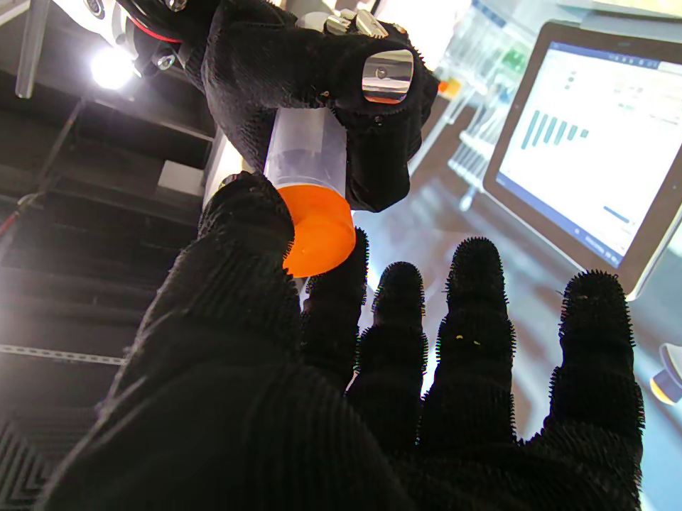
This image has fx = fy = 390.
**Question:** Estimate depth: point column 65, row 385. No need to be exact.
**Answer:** It's about 246cm away.

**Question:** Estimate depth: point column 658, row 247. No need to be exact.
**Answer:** It's about 52cm away.

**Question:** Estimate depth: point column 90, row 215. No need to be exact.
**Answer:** It's about 356cm away.

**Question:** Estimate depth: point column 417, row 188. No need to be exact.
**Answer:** It's about 100cm away.

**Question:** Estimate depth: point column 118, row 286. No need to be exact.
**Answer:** It's about 322cm away.

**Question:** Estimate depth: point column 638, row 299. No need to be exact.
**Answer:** It's about 53cm away.

